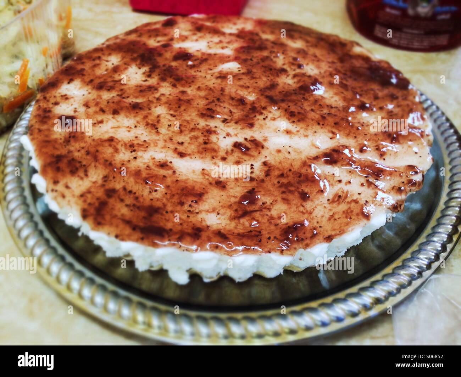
Operator: I need the length of the round cake at 226,145. Report lengths in inches. Return JSON.
Robot: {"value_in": 10.2}
